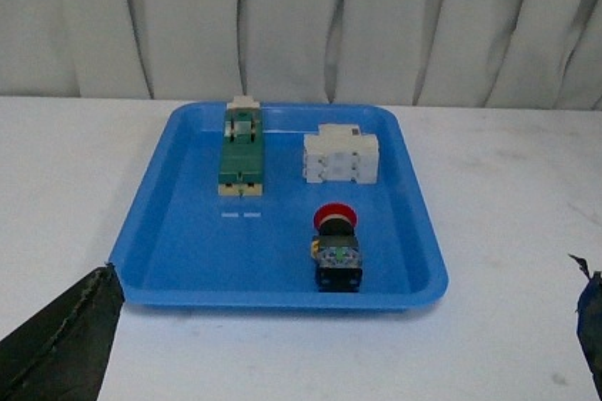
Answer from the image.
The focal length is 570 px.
What is the forward (approach-axis) distance from the jaw tips to the button near <337, 249>?
[A] 59.2 cm
[B] 28.3 cm
[C] 124.1 cm

[B] 28.3 cm

